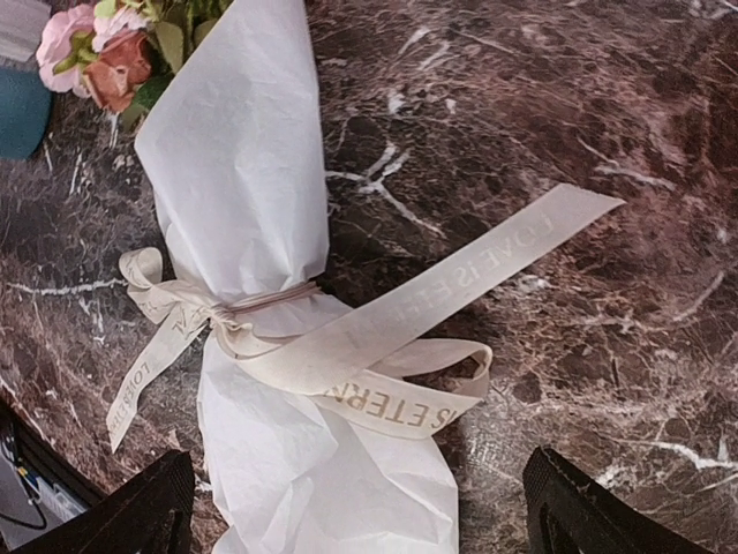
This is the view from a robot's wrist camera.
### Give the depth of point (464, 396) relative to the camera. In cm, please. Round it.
17 cm

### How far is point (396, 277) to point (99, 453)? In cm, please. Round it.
34 cm

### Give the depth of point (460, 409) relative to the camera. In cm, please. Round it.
17 cm

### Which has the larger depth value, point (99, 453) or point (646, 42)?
point (99, 453)

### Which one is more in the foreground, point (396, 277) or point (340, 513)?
point (340, 513)

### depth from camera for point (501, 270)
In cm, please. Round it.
19 cm

